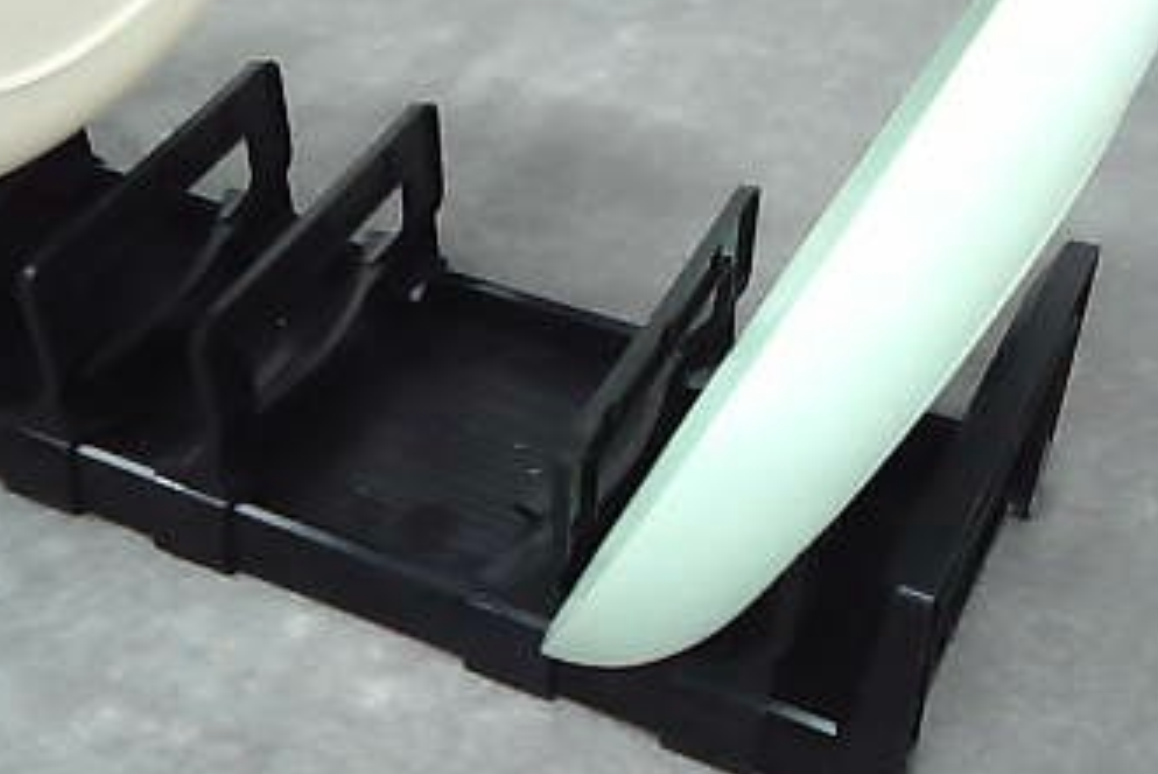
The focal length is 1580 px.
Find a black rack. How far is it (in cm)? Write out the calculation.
Location: (341, 418)
Endpoints: (249, 572), (430, 109)
Size in pixels = √((430 − 249)² + (572 − 109)²) = 497 px
Physical size ≈ 12.8 cm
Distance = focal length × physical size / size in pixels = 1580 × 12.8 / 497 = 40.7 cm
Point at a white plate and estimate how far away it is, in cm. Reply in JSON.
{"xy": [991, 141], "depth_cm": 22.8}
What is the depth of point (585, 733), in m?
0.36
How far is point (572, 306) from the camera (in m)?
0.44
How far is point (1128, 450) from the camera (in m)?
0.42
